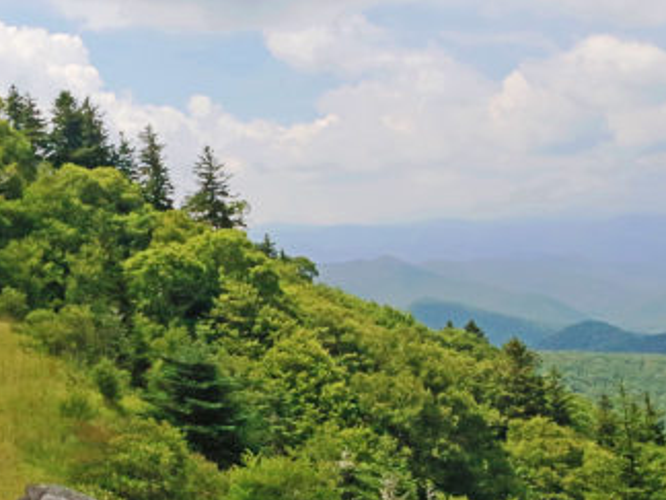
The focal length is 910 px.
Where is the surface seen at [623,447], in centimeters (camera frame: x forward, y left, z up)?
(3693, -987, -706)

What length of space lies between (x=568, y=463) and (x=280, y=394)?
66.0 feet

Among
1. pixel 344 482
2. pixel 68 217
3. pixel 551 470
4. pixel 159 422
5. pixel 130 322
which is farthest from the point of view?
pixel 68 217

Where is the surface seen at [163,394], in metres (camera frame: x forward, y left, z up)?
(20.43, 3.78, -3.26)

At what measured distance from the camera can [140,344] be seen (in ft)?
117

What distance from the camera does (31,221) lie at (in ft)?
194

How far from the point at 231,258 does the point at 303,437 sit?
16.2 meters

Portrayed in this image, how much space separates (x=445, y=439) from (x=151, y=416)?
19.0 meters

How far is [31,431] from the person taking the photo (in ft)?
60.0

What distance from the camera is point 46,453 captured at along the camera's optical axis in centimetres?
1700

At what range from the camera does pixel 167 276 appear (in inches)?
1696

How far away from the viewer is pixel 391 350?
45.5 meters

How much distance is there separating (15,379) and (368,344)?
23.2 metres

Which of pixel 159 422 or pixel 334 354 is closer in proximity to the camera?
pixel 159 422

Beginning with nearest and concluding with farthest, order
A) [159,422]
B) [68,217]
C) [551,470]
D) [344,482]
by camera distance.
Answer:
[159,422]
[344,482]
[551,470]
[68,217]

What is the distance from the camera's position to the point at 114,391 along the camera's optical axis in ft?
81.4

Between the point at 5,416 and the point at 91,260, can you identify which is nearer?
the point at 5,416

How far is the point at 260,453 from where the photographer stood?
1988cm

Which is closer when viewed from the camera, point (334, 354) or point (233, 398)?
point (233, 398)

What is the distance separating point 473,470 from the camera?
37582mm

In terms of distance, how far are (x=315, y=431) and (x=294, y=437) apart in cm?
87

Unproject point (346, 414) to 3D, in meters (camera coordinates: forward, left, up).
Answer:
(34.14, -0.31, -5.89)

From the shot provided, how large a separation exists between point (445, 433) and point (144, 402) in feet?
59.0
